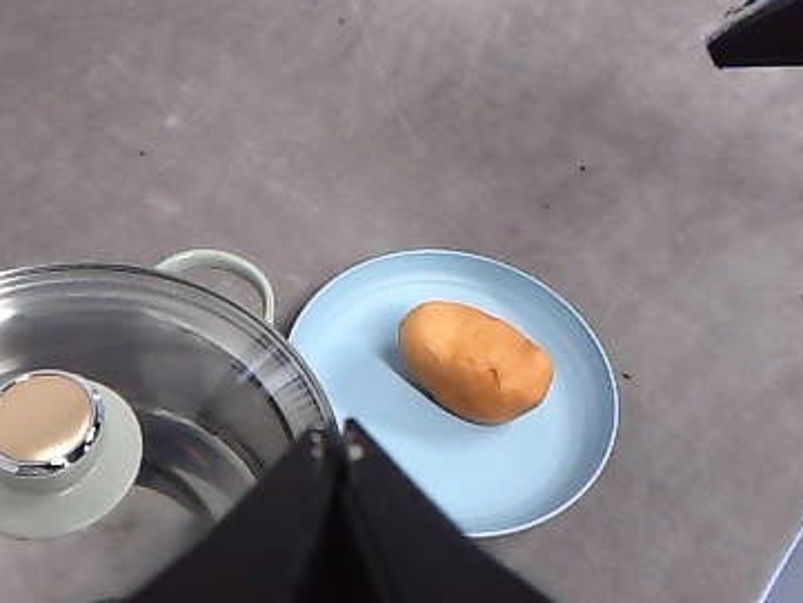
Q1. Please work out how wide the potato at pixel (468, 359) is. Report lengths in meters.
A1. 0.059 m

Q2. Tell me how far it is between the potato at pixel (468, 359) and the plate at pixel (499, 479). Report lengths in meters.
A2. 0.073 m

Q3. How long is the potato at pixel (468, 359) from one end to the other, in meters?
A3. 0.093 m

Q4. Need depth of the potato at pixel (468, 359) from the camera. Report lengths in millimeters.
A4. 583 mm

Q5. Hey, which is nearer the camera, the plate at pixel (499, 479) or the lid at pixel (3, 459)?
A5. The lid

